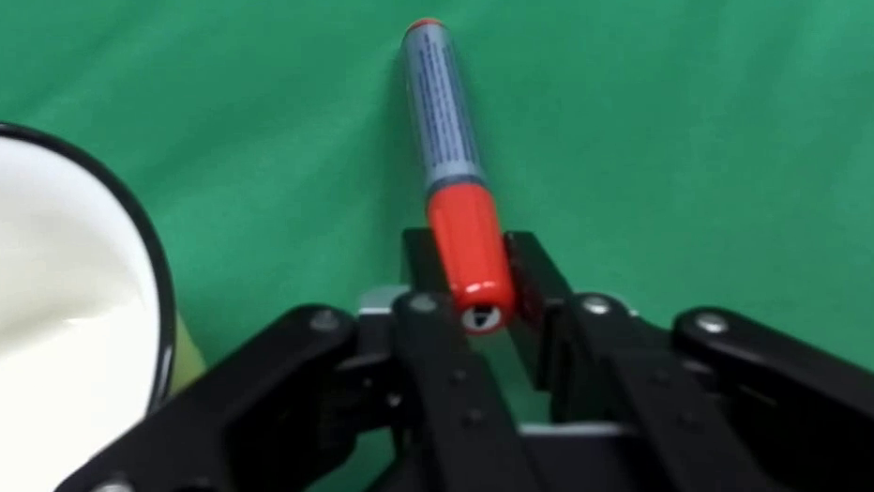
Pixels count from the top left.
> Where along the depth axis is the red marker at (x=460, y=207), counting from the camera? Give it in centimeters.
17.5 centimeters
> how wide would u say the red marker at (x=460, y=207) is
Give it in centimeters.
1.6 centimeters
